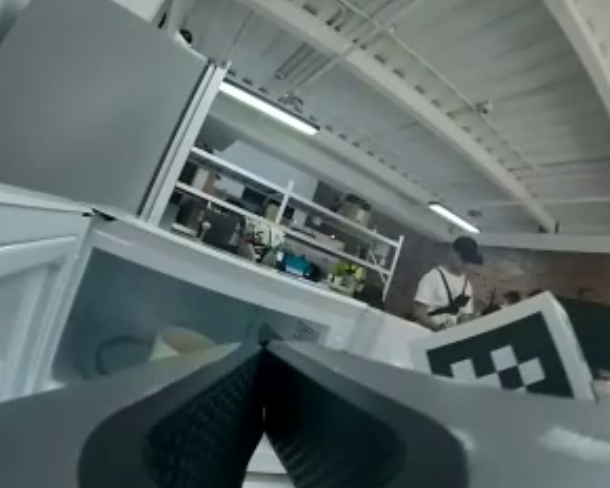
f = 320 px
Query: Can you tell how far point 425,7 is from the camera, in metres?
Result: around 1.610 m
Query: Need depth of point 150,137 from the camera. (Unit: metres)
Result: around 0.685 m
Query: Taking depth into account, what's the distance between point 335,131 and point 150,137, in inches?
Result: around 121.8 in
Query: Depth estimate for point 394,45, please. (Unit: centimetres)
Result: around 202.1 cm
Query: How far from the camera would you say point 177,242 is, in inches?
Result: around 10.9 in
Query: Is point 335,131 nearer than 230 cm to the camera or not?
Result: no
